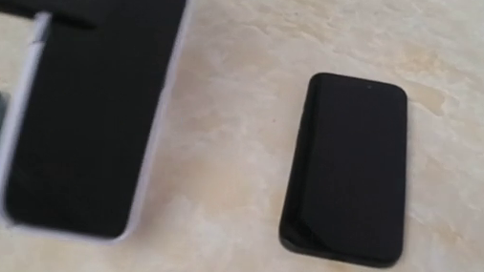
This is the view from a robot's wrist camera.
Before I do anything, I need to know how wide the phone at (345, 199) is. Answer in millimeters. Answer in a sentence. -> The estimated width of the phone at (345, 199) is 71mm.
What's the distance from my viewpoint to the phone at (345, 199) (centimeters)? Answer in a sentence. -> Measured from the camera, the phone at (345, 199) is 28.7cm away.
